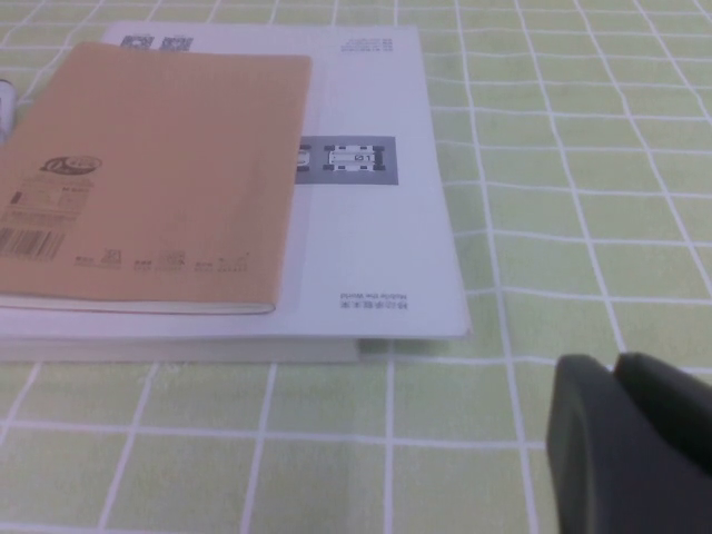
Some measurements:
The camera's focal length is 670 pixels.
* **the point at (x=395, y=335) depth value:** 25.7 cm
* **the point at (x=485, y=69) z-depth:** 45.6 cm
* **Distance (the point at (x=183, y=388), the point at (x=218, y=89)):** 19.2 cm
